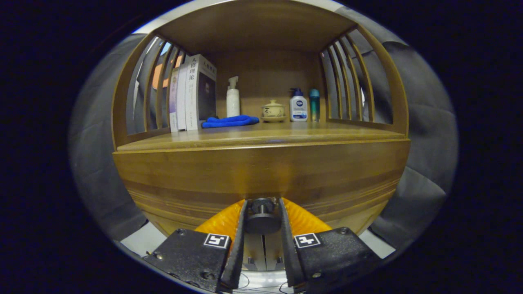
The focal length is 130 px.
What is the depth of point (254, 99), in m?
0.44
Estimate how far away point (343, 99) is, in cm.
33.5
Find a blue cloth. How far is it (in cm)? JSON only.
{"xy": [242, 119], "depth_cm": 33.1}
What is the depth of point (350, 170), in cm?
12.7
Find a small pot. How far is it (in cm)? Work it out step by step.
Location: (273, 109)
Endpoints: (262, 108), (284, 107)
Apparent size = √((284 − 262)² + (108 − 107)²) = 22 px
True size ≈ 6.9 cm
Distance from the camera = focal length × true size ÷ apparent size = 130 × 6.9 ÷ 22 = 40.8 cm
